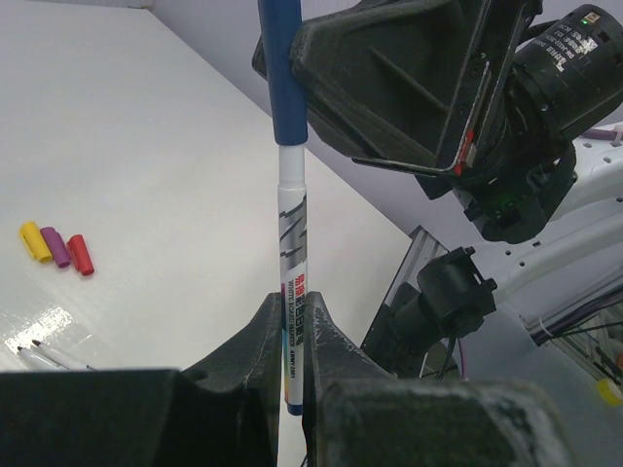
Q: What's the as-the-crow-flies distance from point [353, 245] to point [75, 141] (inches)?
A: 16.0
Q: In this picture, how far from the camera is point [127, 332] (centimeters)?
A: 33.5
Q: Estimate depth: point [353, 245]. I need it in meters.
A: 0.617
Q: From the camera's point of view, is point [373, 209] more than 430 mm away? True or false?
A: true
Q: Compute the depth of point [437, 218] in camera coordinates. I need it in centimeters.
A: 74.5
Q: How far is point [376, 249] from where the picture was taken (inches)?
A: 25.4
